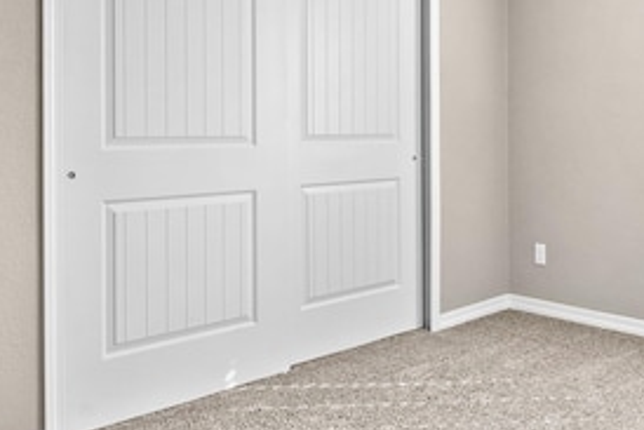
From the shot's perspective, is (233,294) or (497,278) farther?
(497,278)

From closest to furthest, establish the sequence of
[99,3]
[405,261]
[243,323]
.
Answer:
[99,3], [243,323], [405,261]

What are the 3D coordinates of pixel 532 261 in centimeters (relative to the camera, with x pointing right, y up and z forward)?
(123, -28, 419)

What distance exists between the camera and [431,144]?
3871 mm

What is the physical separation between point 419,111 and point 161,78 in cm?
144

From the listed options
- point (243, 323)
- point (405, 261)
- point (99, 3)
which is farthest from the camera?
point (405, 261)

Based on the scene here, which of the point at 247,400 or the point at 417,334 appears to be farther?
the point at 417,334

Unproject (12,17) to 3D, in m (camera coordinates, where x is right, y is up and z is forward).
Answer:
(-0.99, 0.67, 2.63)

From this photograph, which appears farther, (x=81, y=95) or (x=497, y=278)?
(x=497, y=278)

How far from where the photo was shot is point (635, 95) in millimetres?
3495

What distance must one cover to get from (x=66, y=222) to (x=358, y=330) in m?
1.50

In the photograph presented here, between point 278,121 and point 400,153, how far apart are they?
80 cm

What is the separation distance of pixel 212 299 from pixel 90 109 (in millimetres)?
906

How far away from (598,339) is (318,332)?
1396 mm

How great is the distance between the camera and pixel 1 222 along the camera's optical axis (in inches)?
106

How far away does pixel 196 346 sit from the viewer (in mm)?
3188

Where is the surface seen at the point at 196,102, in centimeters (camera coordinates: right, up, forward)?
(-48, 46, 306)

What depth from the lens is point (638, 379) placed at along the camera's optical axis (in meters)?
3.03

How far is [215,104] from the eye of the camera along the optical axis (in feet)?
10.2

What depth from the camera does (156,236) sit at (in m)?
3.04

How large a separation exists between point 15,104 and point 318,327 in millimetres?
1623

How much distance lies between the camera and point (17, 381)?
9.11ft

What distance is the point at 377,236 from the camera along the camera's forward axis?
379cm
